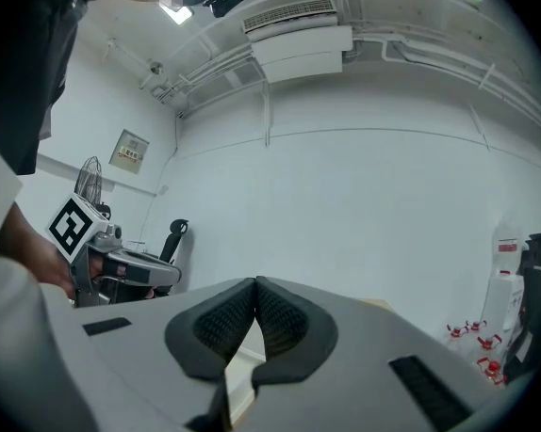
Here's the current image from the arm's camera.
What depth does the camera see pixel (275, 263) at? About 112.5 centimeters from the camera.
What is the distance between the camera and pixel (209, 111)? Pixel (209, 111) sits about 183.3 centimeters away.
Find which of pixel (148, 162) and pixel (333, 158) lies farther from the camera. It would be pixel (148, 162).
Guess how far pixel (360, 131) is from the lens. 104.0 centimeters from the camera.
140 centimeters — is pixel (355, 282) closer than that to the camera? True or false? true
